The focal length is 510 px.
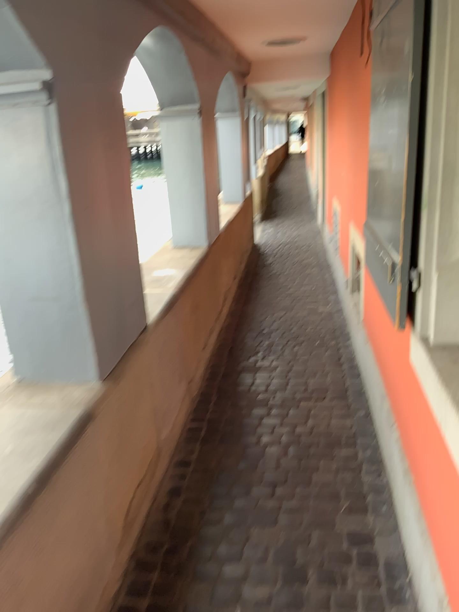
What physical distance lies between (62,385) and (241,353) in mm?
1931

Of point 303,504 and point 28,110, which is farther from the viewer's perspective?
point 303,504

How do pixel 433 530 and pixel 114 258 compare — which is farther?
pixel 114 258

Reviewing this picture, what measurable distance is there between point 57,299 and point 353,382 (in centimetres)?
196

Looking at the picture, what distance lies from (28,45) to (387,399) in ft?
6.29

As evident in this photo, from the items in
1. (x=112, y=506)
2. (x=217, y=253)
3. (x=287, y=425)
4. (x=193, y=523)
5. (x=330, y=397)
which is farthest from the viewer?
(x=217, y=253)

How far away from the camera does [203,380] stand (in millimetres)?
3178

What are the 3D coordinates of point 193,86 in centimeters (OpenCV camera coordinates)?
(-23, -139, 332)

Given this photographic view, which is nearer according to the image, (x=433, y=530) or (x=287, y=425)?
(x=433, y=530)

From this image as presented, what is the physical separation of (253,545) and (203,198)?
237cm

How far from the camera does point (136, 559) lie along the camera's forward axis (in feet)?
6.09

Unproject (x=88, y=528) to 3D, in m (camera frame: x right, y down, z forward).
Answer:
(-0.41, 0.67, 1.49)

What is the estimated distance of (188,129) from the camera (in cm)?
350

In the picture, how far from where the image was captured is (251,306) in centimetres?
450

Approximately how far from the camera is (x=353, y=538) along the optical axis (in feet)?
6.22

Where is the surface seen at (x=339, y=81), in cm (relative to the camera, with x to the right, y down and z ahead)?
(90, -177, 415)

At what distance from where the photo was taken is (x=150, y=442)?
2.09 metres

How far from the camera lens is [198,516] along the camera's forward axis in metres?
2.06

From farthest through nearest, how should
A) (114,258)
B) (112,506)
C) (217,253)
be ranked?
(217,253)
(114,258)
(112,506)

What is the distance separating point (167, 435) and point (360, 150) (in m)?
2.80

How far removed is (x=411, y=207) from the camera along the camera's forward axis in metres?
1.64

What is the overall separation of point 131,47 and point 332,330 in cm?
250

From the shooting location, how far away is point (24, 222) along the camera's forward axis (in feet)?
5.24
